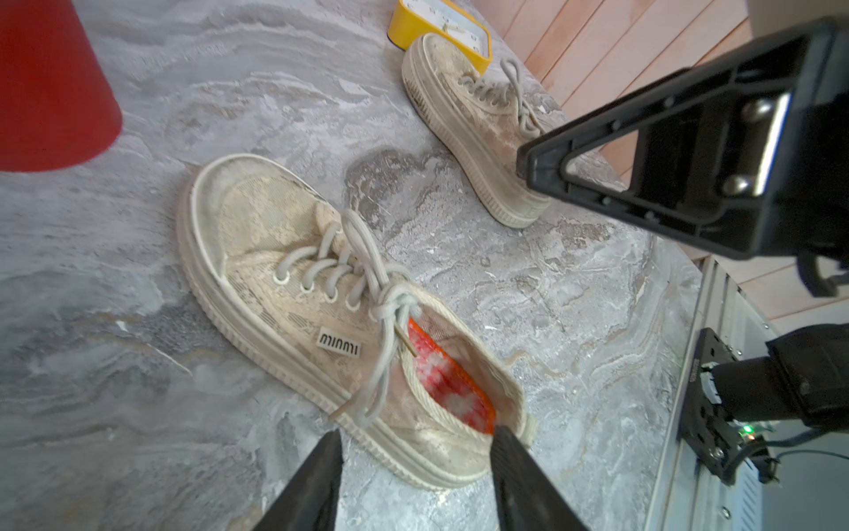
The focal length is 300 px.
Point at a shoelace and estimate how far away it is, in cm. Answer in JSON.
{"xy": [393, 301], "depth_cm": 13.4}
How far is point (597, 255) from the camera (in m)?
0.395
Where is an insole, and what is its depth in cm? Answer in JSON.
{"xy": [479, 415], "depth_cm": 15.9}
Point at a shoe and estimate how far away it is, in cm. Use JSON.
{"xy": [299, 290], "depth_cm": 16.1}
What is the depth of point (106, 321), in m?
0.163
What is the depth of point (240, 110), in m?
0.255
